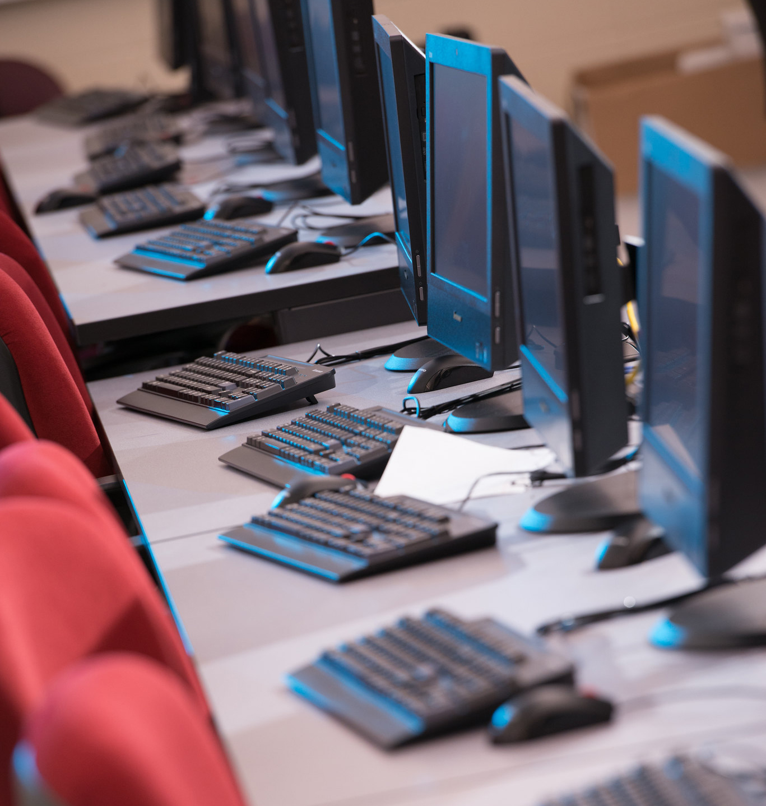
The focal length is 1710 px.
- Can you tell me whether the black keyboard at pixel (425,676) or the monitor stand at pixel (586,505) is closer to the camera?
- The black keyboard
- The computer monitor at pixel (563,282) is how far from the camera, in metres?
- Roughly 1.589 metres
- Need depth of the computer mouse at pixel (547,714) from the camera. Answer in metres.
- Roughly 1.387 metres
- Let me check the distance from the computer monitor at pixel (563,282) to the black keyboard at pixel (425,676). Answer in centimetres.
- Roughly 39.8 centimetres
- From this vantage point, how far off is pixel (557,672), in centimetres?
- Roughly 142.4 centimetres
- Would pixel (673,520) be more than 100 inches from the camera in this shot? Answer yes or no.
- No
